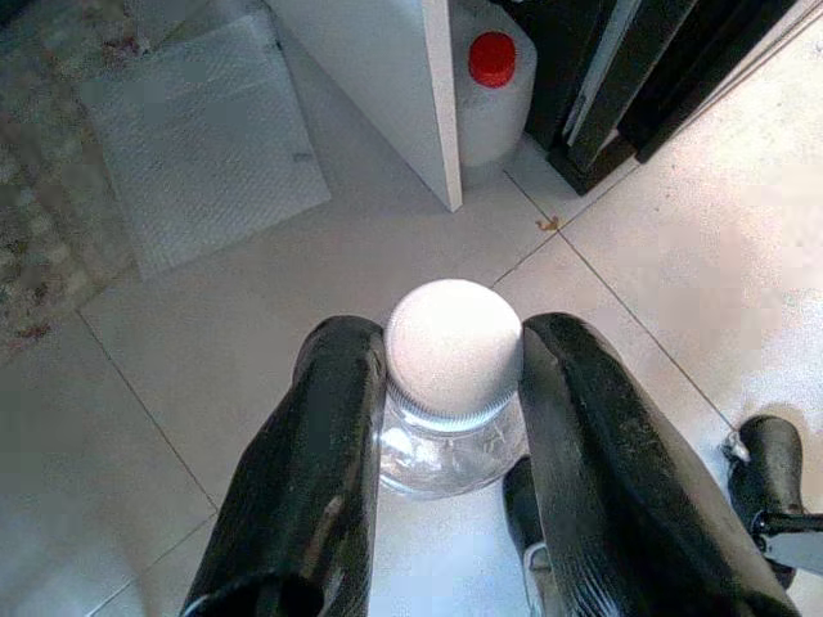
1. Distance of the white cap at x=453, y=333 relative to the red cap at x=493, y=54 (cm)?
About 42.5 cm
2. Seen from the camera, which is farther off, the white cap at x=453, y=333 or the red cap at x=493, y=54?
The red cap
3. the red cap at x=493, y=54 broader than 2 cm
Yes
